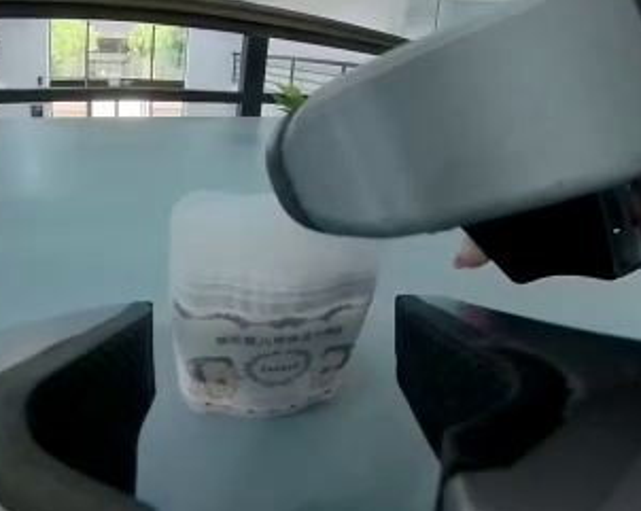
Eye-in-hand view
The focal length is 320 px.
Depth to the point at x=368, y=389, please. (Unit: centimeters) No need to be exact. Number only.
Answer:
15
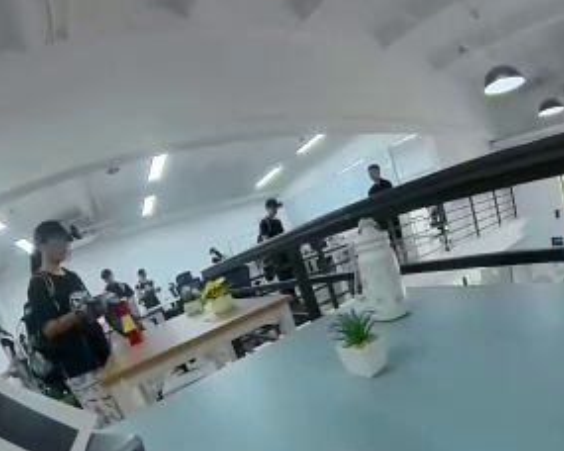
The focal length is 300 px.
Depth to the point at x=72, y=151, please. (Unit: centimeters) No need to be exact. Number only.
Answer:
245
